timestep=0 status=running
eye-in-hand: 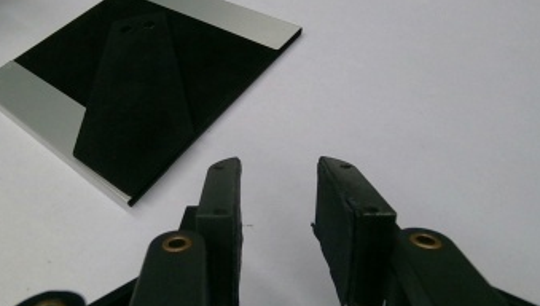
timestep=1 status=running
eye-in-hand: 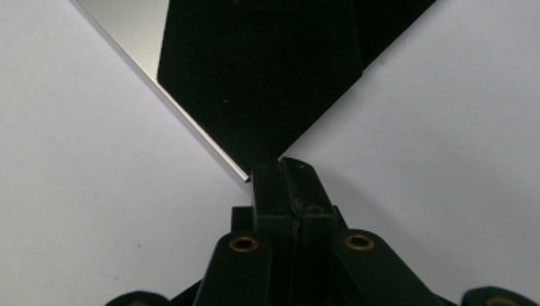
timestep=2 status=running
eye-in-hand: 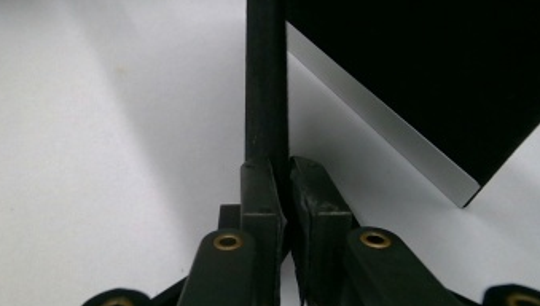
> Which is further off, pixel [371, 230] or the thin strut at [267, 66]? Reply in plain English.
I think the thin strut at [267, 66].
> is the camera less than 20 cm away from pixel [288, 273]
yes
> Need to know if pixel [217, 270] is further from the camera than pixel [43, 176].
no
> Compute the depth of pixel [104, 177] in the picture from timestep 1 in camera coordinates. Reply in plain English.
Estimated at 11.7 cm.
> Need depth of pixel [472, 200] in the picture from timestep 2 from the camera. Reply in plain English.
Its depth is about 14.7 cm.
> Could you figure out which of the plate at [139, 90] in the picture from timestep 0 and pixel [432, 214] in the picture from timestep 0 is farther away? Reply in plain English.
The plate at [139, 90] in the picture from timestep 0, I'd say.
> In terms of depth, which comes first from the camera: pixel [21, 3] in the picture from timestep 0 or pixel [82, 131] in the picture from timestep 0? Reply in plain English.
Pixel [82, 131] in the picture from timestep 0 is in front.
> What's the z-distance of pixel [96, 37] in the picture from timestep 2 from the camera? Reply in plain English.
The camera is 22.5 cm from pixel [96, 37] in the picture from timestep 2.
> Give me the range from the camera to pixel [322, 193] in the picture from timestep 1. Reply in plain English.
Approximately 8.0 cm.
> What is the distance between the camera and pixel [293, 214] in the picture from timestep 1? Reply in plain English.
Roughly 7.5 cm.
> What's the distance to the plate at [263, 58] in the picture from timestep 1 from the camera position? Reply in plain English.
The depth is 11.4 cm.
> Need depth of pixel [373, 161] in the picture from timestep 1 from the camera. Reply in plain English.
Somewhere near 11.0 cm.
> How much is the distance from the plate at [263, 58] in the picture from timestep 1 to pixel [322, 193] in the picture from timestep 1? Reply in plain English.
It's about 5.5 cm.
